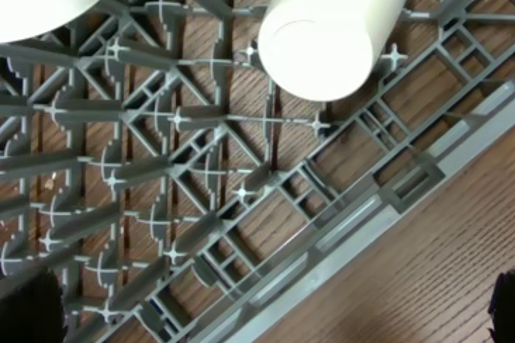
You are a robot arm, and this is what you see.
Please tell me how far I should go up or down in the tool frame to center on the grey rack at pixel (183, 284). down: 7.1 inches
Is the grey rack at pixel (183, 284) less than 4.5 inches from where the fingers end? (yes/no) no
